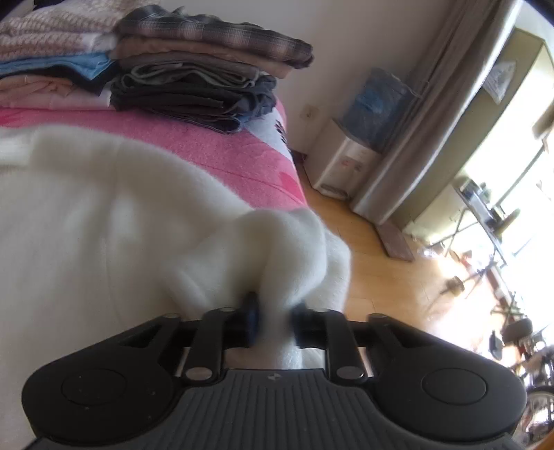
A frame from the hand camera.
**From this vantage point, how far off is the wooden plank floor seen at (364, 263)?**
116.5 centimetres

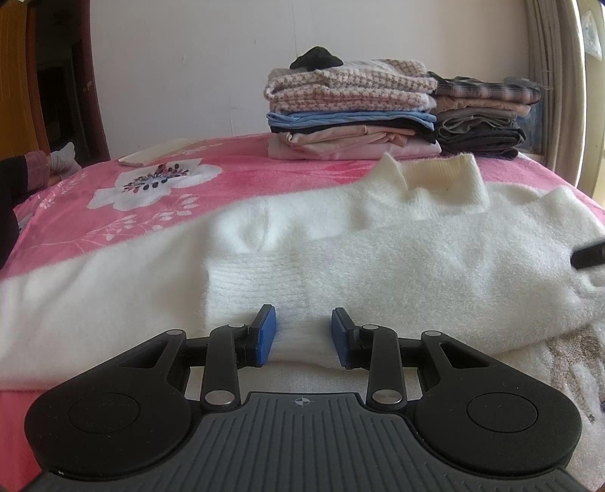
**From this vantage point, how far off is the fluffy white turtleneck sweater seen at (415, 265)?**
18.2 centimetres

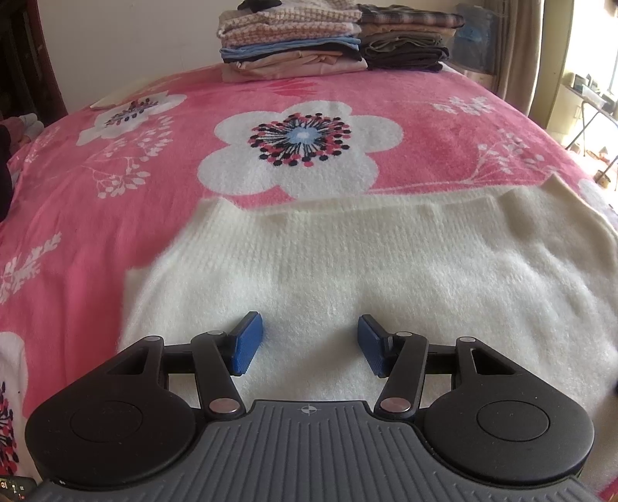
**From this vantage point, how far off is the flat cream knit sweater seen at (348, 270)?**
18.4 centimetres

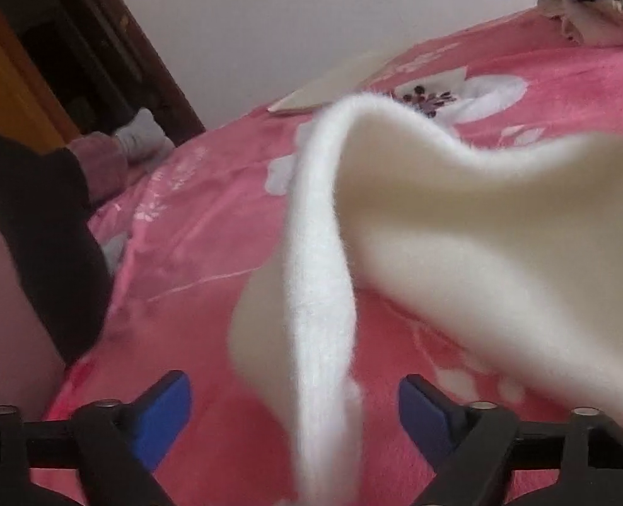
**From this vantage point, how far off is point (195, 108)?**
162.5 centimetres

